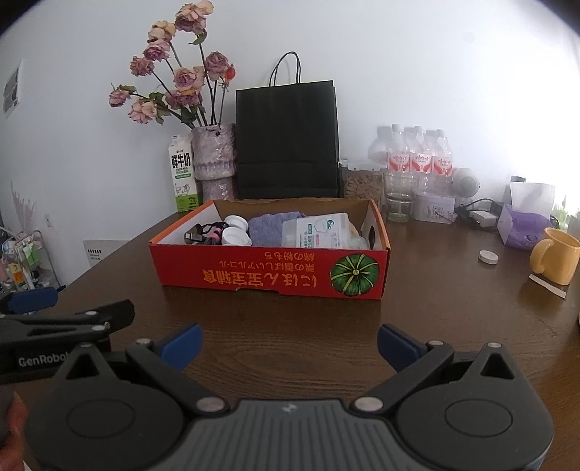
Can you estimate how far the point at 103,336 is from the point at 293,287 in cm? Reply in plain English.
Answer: About 26.8 cm.
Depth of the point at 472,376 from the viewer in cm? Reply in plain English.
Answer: About 6.1 cm.
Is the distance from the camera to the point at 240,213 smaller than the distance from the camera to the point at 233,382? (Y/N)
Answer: N.
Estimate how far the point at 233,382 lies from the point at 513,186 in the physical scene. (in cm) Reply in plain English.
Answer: Roughly 64.8 cm in a straight line.
